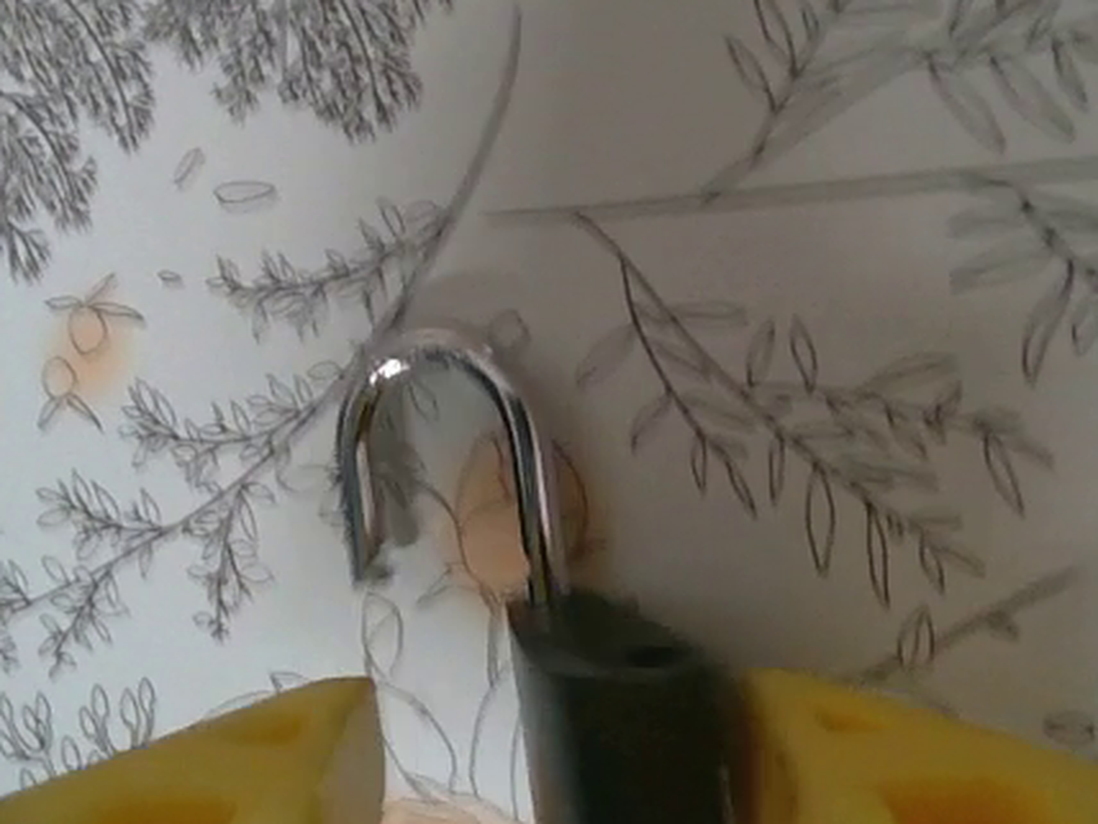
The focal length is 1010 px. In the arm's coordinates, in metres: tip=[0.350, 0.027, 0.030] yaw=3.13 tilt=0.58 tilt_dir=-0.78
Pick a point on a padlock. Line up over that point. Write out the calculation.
Padlock: pixel (611, 763)
Spot straight below the gripper: (563, 715)
Gap right in the picture ≈ 0.005 m
Gap up in the picture ≈ -0.004 m
Picture right, in the arm's axes = (cos(yaw), sin(yaw)) = (cos(3.13), sin(3.13)) = (-1.000, 0.012)
Picture up, in the arm's axes = (-sin(yaw), cos(yaw)) = (-0.012, -1.000)
Move = gap right · picture right + gap up · picture up = 0.005 · (-1.000, 0.012) + (-0.004) · (-0.012, -1.000) = (-0.005, 0.004) m
New position = tip + move = (0.350, 0.027) + (-0.005, 0.004) = (0.345, 0.031) m
Length of the move = √((-0.005)² + 0.004²) = 0.006 m
Lined up to begin with (within 0.02 m)? 0.006 < 0.02, so yes
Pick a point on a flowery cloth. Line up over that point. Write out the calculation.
Flowery cloth: pixel (924, 109)
Spot straight below the gripper: (563, 715)
Gap right in the picture ≈ 0.031 m
Gap up in the picture ≈ 0.056 m
Picture right, in the arm's axes = (cos(yaw), sin(yaw)) = (cos(3.13), sin(3.13)) = (-1.000, 0.012)
Picture up, in the arm's axes = (-sin(yaw), cos(yaw)) = (-0.012, -1.000)
Move = gap right · picture right + gap up · picture up = 0.031 · (-1.000, 0.012) + 0.056 · (-0.012, -1.000) = (-0.032, -0.056) m
New position = tip + move = (0.350, 0.027) + (-0.032, -0.056) = (0.318, -0.029) m
Length of the move = √((-0.032)² + (-0.056)²) = 0.064 m
Lined up to begin with (within 0.02 m)? 0.064 ≥ 0.02, so no
